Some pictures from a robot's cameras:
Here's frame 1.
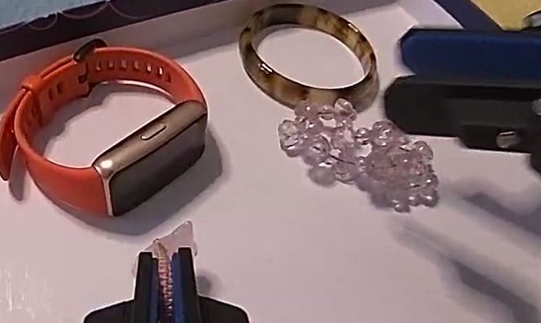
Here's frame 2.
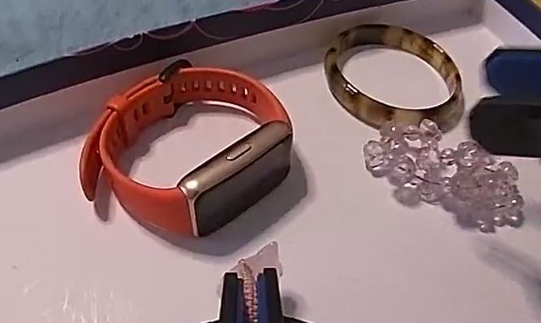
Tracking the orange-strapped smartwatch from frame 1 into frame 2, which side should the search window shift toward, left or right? right
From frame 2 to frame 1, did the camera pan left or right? right
